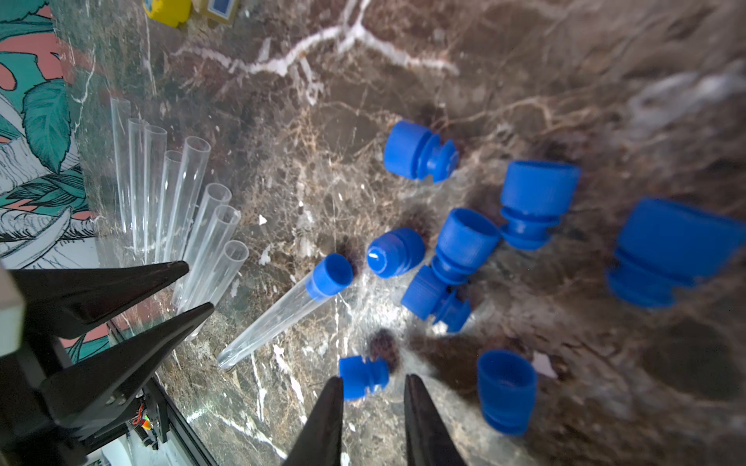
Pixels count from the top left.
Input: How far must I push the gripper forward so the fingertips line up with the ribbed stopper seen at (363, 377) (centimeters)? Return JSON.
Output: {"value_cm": 1}
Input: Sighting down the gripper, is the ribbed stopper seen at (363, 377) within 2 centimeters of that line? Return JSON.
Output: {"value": true}
